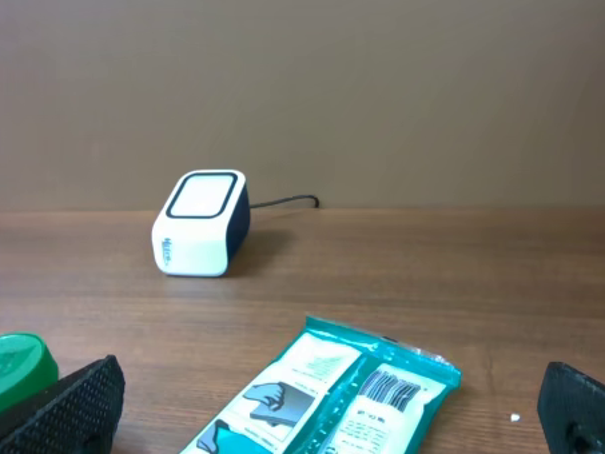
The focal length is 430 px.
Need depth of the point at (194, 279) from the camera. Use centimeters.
50cm
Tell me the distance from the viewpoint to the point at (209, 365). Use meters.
0.37m
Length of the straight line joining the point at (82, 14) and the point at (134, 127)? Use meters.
0.16m
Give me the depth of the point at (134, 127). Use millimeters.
648mm
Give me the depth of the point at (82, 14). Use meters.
0.59m
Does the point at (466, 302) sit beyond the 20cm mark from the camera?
yes
